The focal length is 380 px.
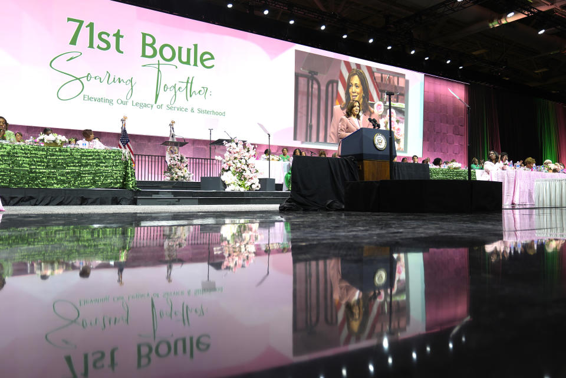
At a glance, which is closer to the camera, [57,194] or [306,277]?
[306,277]

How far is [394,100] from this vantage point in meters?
11.5

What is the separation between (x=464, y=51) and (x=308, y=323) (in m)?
15.5

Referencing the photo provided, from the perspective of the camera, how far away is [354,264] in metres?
0.81

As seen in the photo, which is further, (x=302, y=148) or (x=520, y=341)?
(x=302, y=148)

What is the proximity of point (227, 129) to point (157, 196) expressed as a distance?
3737mm

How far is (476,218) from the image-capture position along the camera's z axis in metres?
2.64

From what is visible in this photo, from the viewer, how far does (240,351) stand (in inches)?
13.6

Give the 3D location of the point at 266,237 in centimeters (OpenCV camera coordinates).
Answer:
(-6, 18, 146)

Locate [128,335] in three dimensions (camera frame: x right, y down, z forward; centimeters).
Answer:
(-16, 15, 39)

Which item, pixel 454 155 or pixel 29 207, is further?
pixel 454 155

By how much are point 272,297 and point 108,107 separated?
841 centimetres

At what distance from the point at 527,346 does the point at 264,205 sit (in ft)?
18.5

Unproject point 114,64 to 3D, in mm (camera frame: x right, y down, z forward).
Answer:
(-3517, -2593, 8023)

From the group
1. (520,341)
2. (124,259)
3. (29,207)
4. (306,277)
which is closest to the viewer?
(520,341)

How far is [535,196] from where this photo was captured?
7.08 m

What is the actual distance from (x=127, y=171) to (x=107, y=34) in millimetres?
4090

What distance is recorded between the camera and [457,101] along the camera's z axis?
46.2ft

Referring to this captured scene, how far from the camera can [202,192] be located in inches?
242

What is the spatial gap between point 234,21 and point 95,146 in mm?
5302

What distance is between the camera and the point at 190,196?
614 centimetres

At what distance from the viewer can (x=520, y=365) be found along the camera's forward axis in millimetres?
301

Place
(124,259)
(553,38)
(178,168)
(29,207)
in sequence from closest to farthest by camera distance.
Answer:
(124,259)
(29,207)
(178,168)
(553,38)
